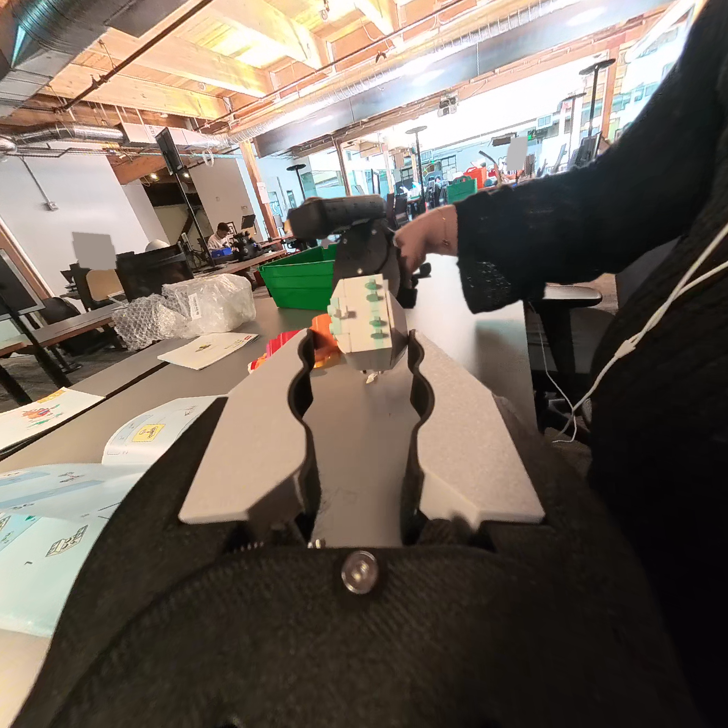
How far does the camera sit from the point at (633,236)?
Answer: about 12.6 in
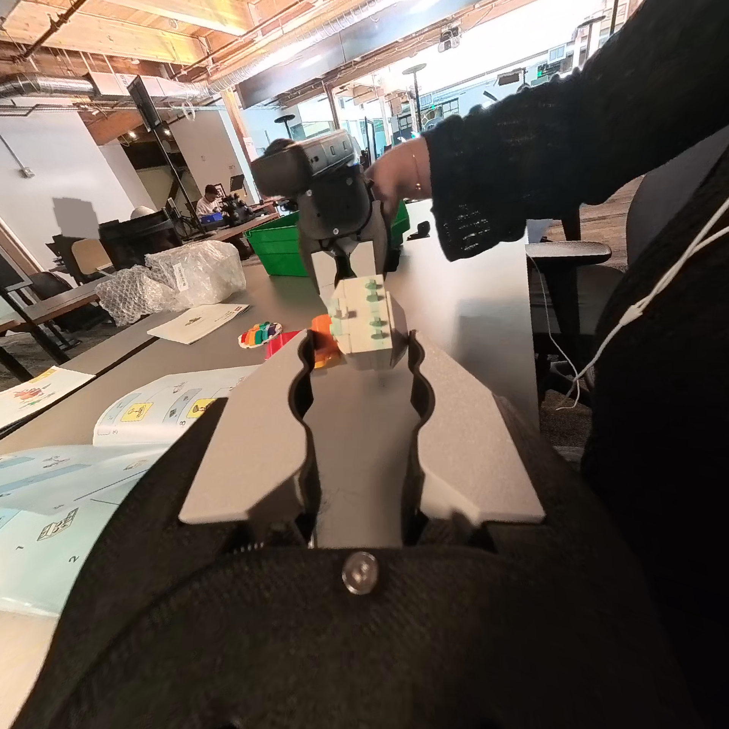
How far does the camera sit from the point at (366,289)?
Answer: about 5.0 in
